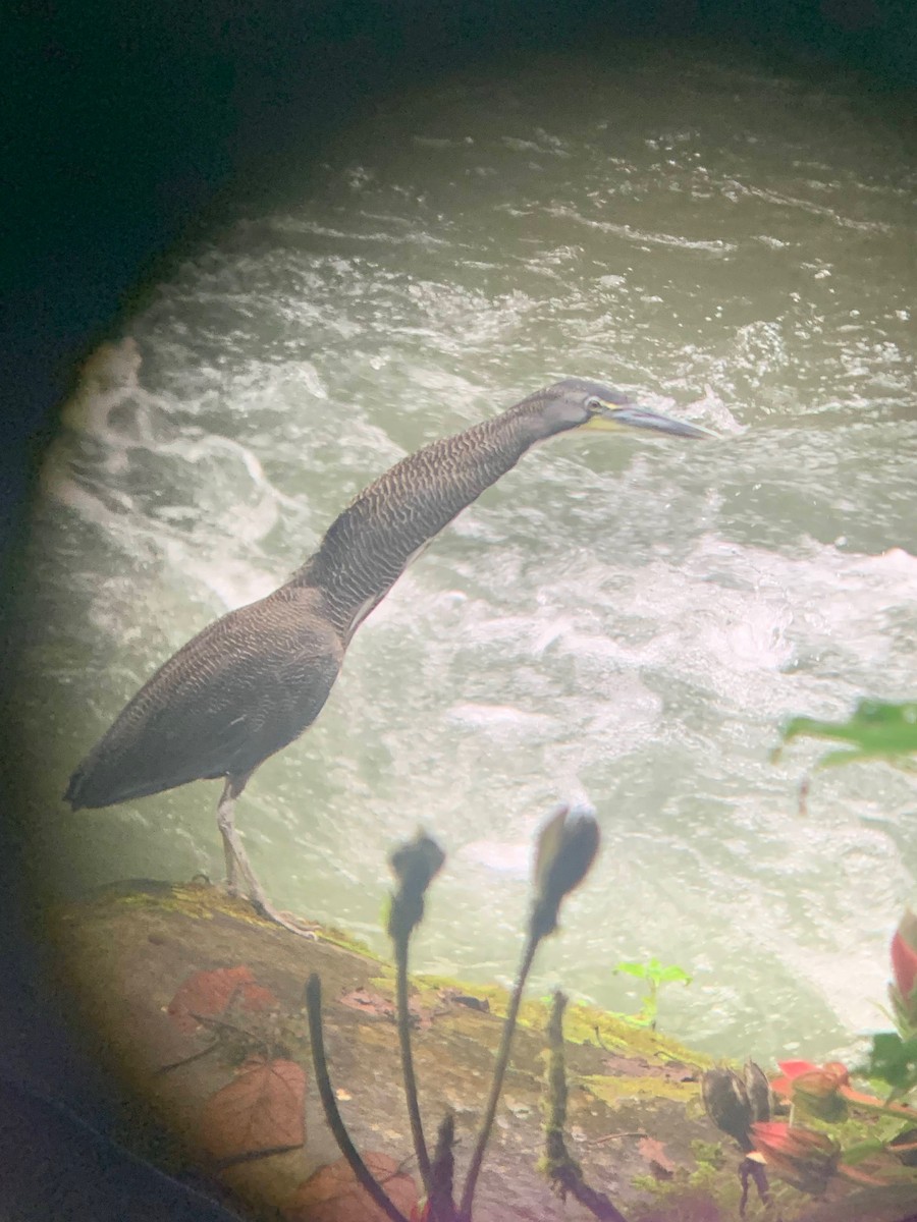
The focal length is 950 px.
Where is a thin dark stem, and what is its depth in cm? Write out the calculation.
Pixel: (410, 1064)
Opposite edges: (397, 937), (429, 1197)
Apparent size = √((429 - 397)² + (1197 - 937)²) = 262 px
Physical size ≈ 18.1 cm
Distance from the camera = focal length × physical size / apparent size = 950 × 18.1 / 262 = 65.6 cm
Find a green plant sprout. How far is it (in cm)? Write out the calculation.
Pixel: (652, 985)
Opposite edges: (640, 1025), (658, 959)
Apparent size = √((658 - 640)² + (1025 - 959)²) = 68 px
Physical size ≈ 5.5 cm
Distance from the camera = focal length × physical size / apparent size = 950 × 5.5 / 68 = 76.8 cm
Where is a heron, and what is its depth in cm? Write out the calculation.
Pixel: (318, 622)
Opposite edges: (73, 808), (597, 383)
Apparent size = √((597 - 73)² + (808 - 383)²) = 675 px
Physical size ≈ 55.5 cm
Distance from the camera = focal length × physical size / apparent size = 950 × 55.5 / 675 = 78.1 cm
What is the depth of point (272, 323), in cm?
79.8
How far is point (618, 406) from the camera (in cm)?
77.4
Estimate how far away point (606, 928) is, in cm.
79.0
